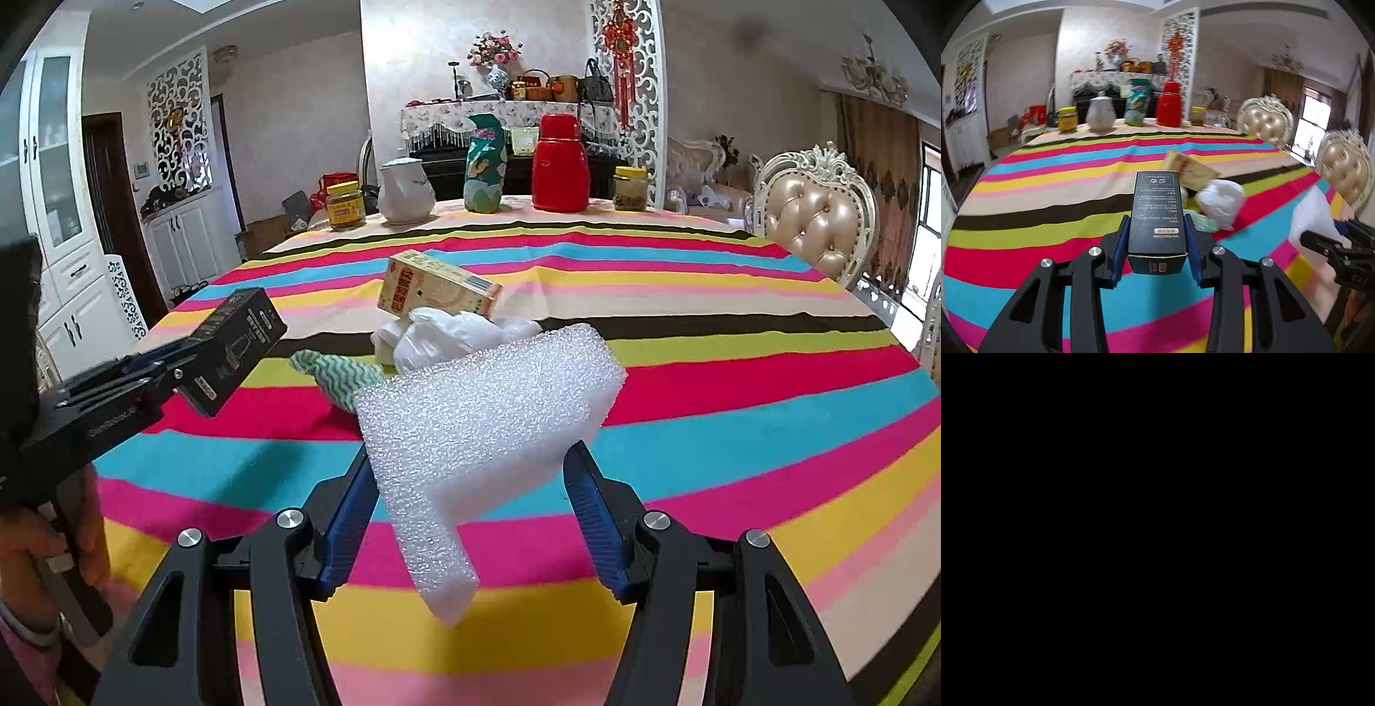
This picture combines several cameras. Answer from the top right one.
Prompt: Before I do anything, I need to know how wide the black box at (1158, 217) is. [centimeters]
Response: approx. 3.6 cm

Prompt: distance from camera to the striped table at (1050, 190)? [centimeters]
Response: approx. 28.6 cm

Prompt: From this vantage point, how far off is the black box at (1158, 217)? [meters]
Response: approx. 0.113 m

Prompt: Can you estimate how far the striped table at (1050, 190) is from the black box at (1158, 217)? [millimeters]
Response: approx. 278 mm

